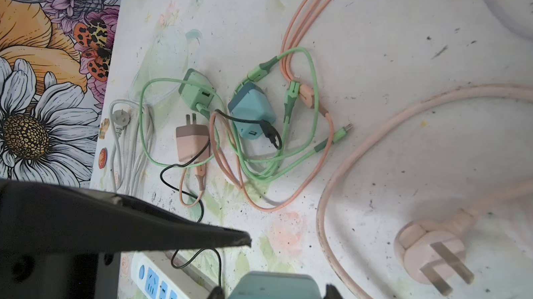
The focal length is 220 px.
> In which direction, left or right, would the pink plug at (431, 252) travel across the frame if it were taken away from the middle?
right
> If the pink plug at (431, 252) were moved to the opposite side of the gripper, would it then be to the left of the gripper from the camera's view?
yes
